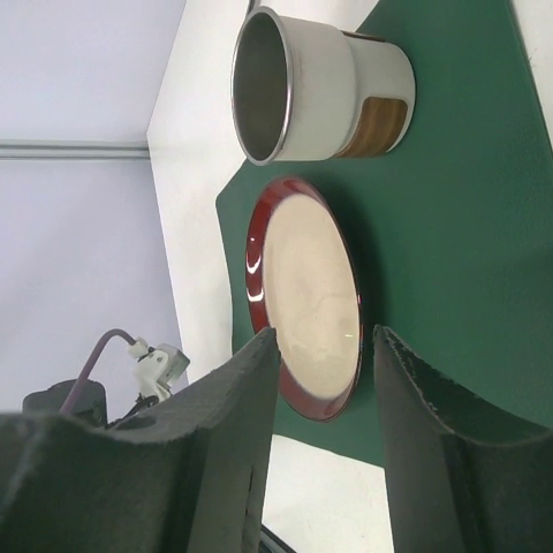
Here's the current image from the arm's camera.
The placemat at pixel x=453, y=219 doesn't move. Which way, right or left, does the cup at pixel x=323, y=92 need to travel in the image to reach it?
(A) left
(B) right

(B)

Across the image, toward the plate at pixel x=300, y=275, which way does the placemat at pixel x=453, y=219 need to go? Left or right?
(A) right
(B) left

(B)

In image coordinates, must the plate at pixel x=300, y=275 move up or down to reach the cup at pixel x=323, y=92?
(A) up
(B) down

(A)

which direction in depth does the plate at pixel x=300, y=275 travel to get to the cup at pixel x=323, y=92: farther from the camera or closer to it?
(A) farther
(B) closer

(B)

Hey, in this wrist-cam shot, is the placemat at pixel x=453, y=219 down or up from the cup at pixel x=323, y=92?
(A) down
(B) up

(A)

Moving the gripper 0.2 m ahead, are its fingertips left short of the placemat at pixel x=453, y=219?
(A) No
(B) Yes

(A)

